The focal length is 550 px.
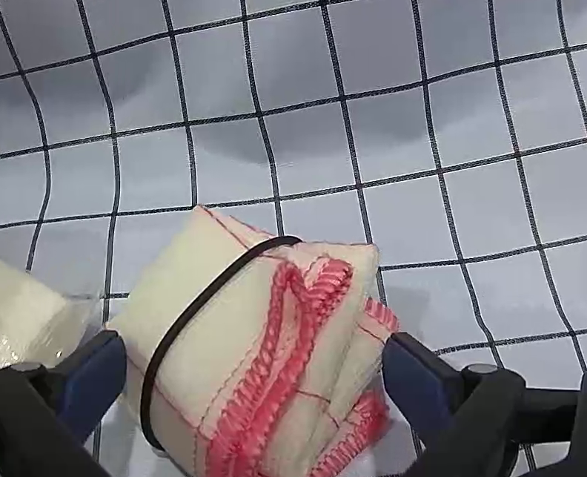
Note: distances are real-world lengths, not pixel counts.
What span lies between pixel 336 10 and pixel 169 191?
0.340 feet

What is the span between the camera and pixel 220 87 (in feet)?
0.740

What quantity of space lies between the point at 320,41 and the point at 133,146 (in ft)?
0.315

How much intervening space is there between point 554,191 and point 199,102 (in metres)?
0.157

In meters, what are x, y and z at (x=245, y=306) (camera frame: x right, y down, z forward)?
(-0.011, 0.016, 0.131)

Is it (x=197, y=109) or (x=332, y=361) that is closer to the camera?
(x=332, y=361)

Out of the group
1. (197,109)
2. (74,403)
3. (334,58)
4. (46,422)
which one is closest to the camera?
(46,422)

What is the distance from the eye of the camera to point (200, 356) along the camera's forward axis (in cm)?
12.8

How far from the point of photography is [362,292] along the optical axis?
134 millimetres

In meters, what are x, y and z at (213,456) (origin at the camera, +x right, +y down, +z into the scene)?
(-0.018, 0.050, 0.119)

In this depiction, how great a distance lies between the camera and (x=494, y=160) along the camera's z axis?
0.222 metres

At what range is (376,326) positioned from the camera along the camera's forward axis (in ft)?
0.451

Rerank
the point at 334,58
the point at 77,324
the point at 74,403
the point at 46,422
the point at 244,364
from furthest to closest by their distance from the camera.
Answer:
the point at 334,58
the point at 77,324
the point at 244,364
the point at 74,403
the point at 46,422

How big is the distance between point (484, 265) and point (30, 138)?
20.9 cm

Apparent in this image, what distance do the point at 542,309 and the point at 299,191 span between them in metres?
0.111

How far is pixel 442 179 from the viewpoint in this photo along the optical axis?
22.6 centimetres

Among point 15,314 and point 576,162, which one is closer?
point 15,314

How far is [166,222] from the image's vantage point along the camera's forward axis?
0.745ft

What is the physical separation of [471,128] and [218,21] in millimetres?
115

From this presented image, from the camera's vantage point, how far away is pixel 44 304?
0.170 metres

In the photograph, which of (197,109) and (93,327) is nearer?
(93,327)

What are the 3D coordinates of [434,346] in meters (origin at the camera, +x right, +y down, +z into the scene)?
(0.050, 0.038, 0.190)

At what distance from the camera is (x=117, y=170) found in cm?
23.9
